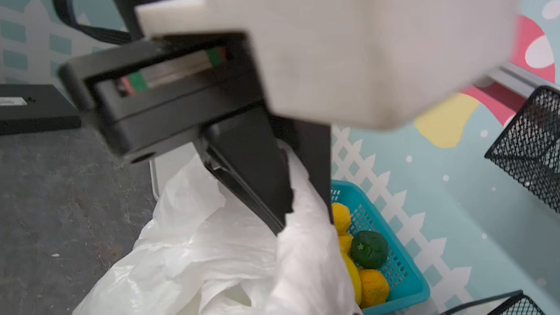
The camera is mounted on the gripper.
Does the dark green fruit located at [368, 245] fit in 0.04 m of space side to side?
No.
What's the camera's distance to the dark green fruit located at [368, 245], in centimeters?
48.9 cm.
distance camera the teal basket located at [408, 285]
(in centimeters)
47.6 cm.
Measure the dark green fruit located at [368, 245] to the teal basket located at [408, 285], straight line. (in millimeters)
93 mm.
